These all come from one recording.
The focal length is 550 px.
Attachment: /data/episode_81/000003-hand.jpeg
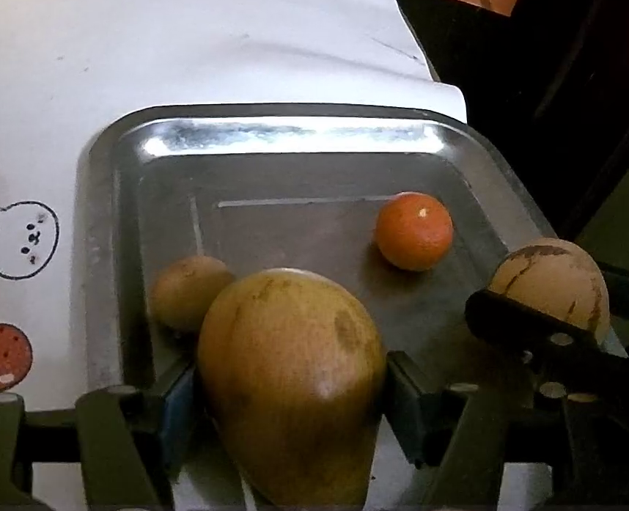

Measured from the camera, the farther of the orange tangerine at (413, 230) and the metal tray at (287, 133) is the metal tray.
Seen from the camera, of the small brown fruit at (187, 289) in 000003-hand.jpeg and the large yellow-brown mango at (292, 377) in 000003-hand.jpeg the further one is the small brown fruit.
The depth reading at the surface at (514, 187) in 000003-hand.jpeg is 268 mm.
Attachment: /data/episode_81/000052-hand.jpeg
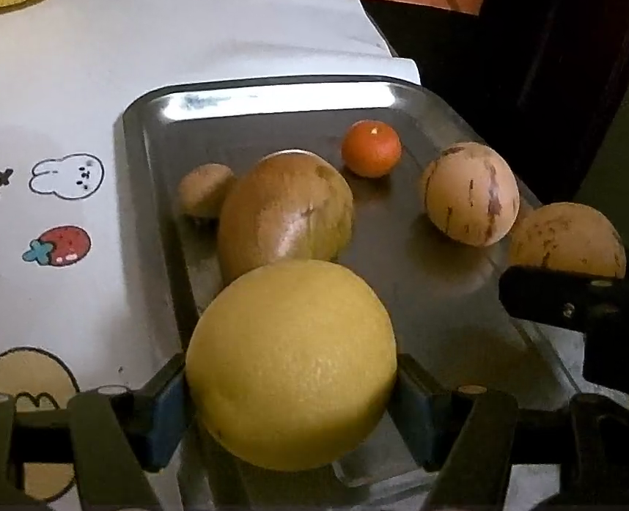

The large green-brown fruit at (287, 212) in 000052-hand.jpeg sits 197 mm from the camera.
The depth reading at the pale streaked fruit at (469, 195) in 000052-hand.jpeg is 244 mm.
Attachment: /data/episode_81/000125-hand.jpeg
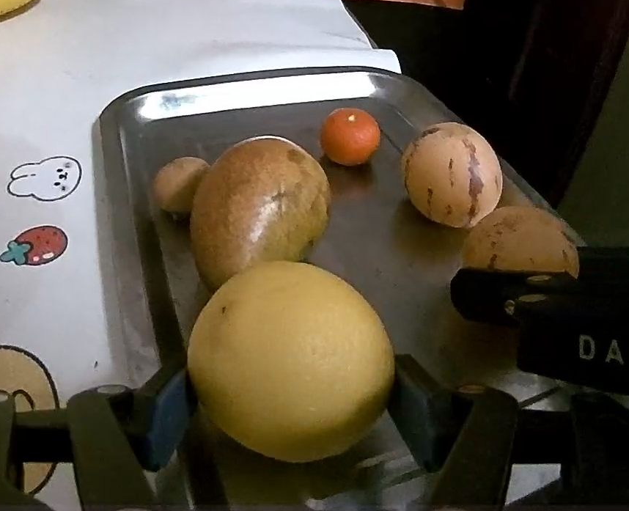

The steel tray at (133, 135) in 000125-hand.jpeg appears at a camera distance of 291 mm.
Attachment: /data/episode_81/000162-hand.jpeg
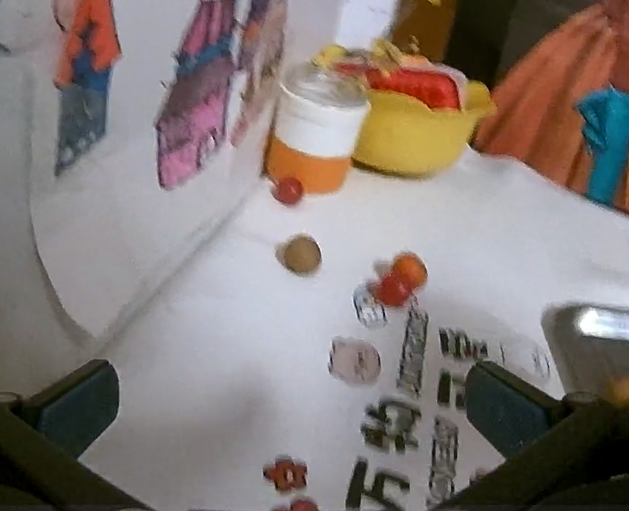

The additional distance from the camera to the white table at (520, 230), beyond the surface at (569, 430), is 463 mm.
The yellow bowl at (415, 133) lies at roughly 537 mm from the camera.
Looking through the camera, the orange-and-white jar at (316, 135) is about 478 mm away.
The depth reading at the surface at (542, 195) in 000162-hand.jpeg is 651 mm.
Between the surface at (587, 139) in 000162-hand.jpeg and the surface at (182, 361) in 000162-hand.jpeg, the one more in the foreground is the surface at (182, 361) in 000162-hand.jpeg.
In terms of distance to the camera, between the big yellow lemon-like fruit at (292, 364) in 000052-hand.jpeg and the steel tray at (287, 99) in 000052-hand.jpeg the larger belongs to the steel tray.
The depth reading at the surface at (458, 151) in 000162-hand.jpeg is 595 mm.
